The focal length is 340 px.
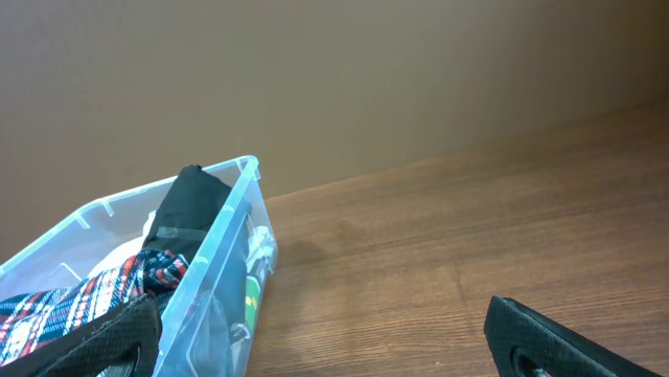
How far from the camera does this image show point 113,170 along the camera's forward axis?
64.5 centimetres

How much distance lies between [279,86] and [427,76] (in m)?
0.24

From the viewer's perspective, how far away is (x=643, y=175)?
402 millimetres

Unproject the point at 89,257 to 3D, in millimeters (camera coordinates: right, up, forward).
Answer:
(-330, -95, 458)

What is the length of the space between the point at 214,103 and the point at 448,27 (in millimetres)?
394

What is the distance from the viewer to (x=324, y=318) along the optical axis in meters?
0.35

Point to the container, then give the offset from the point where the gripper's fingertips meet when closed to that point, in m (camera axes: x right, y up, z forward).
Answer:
(225, 230), offset (-0.094, -0.004, 0.205)

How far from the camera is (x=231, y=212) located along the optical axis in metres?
0.32

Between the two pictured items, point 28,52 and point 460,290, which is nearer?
point 460,290

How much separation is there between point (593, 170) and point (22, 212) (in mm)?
1026

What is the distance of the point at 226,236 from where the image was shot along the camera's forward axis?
11.89 inches

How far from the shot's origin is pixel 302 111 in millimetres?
579

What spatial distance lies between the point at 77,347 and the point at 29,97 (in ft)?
2.39

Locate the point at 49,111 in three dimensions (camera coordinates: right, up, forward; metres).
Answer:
(-0.500, 0.134, 0.595)

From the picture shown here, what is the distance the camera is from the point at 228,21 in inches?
20.23

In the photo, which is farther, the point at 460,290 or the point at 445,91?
the point at 445,91

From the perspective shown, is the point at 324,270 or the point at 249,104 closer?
the point at 324,270

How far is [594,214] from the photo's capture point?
0.37 meters
